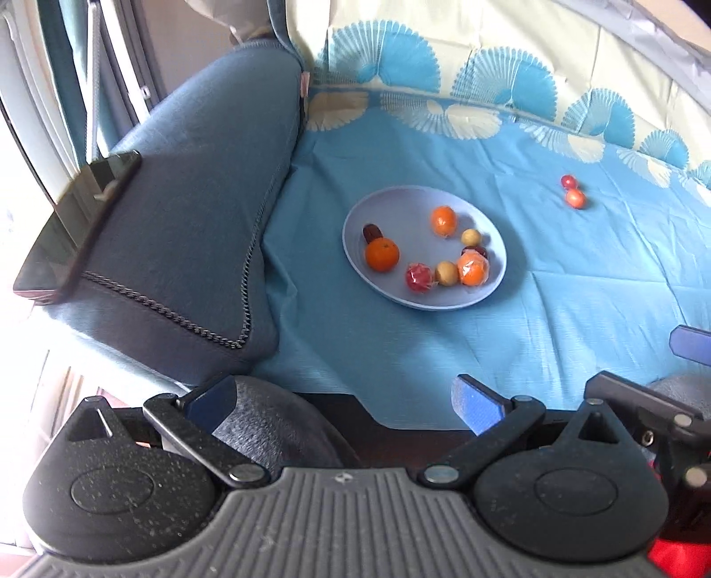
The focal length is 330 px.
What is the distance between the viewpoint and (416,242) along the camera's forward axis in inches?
15.69

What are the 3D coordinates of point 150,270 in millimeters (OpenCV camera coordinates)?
(-140, -19, 206)

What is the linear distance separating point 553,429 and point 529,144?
68.0 centimetres

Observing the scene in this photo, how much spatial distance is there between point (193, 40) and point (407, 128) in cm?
68.2

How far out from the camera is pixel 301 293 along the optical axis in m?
0.351

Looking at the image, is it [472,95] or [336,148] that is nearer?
[336,148]

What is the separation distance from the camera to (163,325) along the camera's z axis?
199mm

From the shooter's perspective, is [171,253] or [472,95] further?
[472,95]

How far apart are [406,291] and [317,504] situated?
1.030ft

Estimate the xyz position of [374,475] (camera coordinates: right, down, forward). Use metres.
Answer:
(0.006, 0.036, 0.060)

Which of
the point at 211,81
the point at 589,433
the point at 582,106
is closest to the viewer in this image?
the point at 589,433

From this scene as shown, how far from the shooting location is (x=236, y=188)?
1.036 ft

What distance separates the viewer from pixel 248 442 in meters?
0.188

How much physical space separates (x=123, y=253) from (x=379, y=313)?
24.7 centimetres

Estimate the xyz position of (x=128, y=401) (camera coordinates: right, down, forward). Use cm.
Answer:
(-23.0, 11.0, 28.0)

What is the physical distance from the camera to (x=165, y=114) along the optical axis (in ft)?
1.018

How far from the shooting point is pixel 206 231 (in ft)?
0.858

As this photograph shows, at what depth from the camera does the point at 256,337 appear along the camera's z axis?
0.898ft

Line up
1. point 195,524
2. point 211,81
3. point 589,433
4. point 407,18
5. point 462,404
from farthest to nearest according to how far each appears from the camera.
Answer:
point 407,18
point 211,81
point 462,404
point 589,433
point 195,524

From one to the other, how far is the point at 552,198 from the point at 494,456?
0.551 meters

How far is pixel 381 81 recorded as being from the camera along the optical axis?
59.0 centimetres

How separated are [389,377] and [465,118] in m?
0.593

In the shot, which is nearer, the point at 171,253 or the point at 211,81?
the point at 171,253
